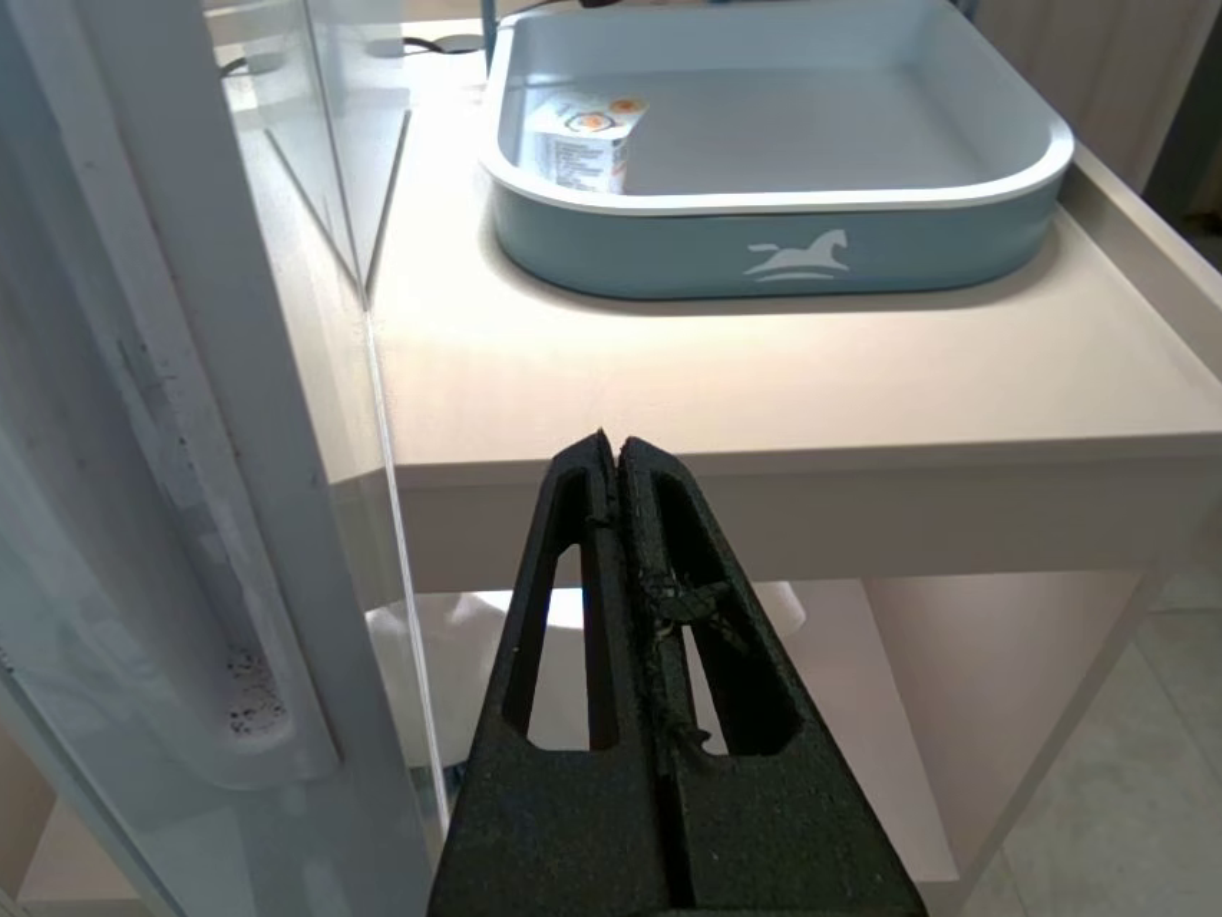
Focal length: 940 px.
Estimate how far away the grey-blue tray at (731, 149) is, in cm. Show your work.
Real size ≈ 33.6 cm
Opposite edges: (481, 160), (1073, 136)
Size in pixels = √((1073 - 481)² + (160 - 136)²) = 592 px
Distance = focal length · real size / size in pixels = 940 · 33.6 / 592 = 53.4 cm
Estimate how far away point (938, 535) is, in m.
0.48
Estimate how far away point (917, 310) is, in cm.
50.9
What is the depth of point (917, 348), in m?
0.49
